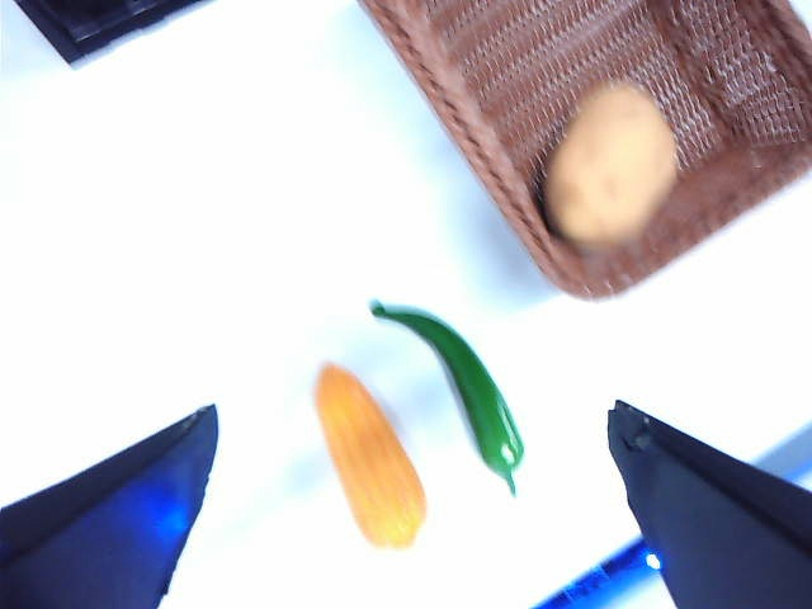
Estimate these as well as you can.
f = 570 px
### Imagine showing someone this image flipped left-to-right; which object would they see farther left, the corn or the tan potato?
The tan potato

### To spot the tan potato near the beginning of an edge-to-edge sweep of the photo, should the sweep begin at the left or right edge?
Right

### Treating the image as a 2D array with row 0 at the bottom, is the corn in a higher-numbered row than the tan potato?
No

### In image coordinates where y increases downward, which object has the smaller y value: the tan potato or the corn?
The tan potato

